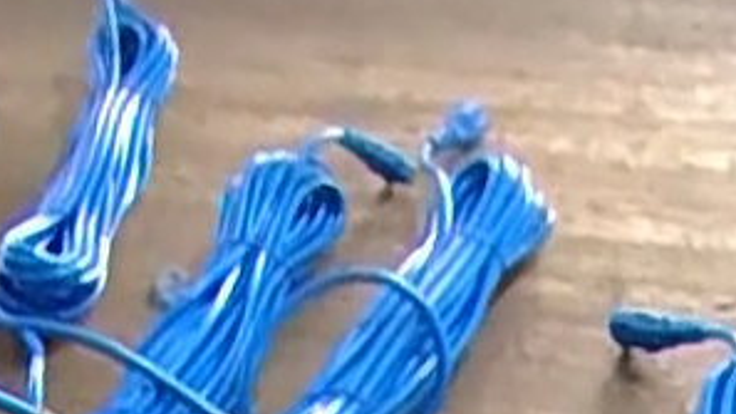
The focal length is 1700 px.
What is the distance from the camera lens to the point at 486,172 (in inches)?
43.52

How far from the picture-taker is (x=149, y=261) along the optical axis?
110.6 cm

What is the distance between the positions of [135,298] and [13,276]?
85 millimetres

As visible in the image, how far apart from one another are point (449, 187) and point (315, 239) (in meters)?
0.09

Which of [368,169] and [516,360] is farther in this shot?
[368,169]

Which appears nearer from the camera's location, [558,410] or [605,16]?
[558,410]

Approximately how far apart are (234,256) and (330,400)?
0.18 meters

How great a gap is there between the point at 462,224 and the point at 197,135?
0.28m

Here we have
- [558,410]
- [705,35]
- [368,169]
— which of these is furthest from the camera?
[705,35]

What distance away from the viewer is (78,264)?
1075 mm

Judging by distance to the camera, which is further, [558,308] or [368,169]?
[368,169]

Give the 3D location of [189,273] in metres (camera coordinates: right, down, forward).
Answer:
(-0.114, 0.043, 1.080)

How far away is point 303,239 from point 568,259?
0.17 meters

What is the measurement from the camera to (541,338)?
1044mm

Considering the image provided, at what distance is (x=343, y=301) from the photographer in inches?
39.92

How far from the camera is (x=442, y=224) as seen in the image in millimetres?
1063

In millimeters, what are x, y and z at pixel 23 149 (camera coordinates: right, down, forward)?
(-293, -49, 1442)

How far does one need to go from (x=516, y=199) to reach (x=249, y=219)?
177mm

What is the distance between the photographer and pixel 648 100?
127.1 cm

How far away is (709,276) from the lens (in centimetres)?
107.0

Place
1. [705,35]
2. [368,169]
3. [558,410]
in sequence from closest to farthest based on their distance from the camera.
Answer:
[558,410], [368,169], [705,35]

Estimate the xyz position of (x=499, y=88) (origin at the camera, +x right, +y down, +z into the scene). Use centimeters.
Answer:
(10.4, -9.5, 135.9)

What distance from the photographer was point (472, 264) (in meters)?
1.05
